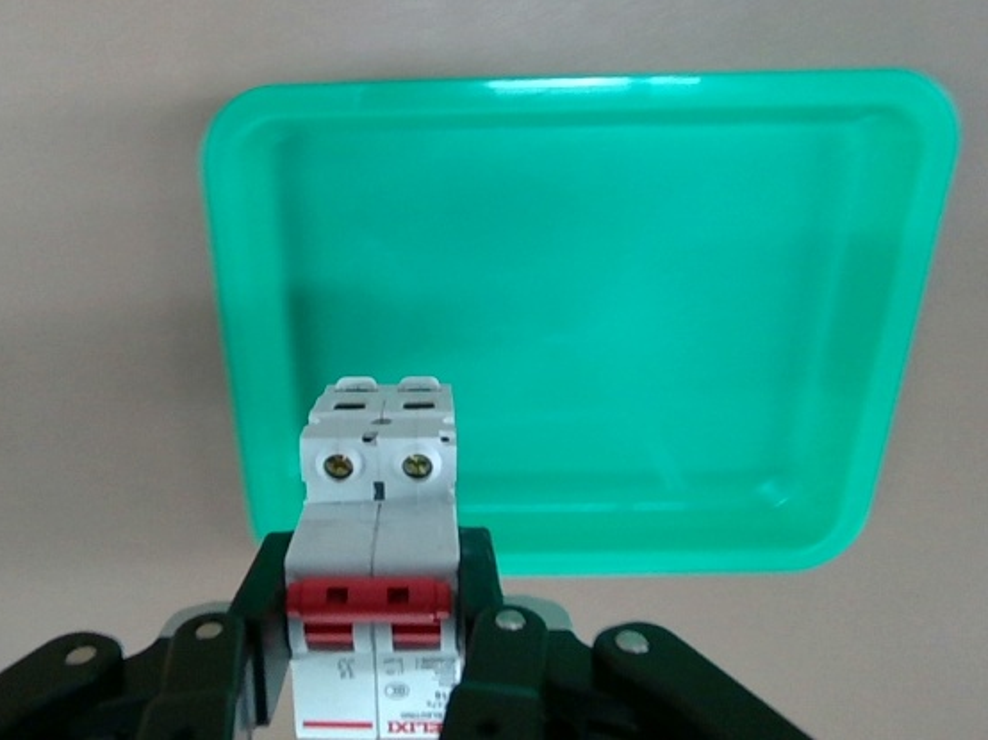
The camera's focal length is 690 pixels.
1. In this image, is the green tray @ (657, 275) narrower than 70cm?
yes
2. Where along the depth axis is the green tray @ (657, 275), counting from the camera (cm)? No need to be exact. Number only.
35
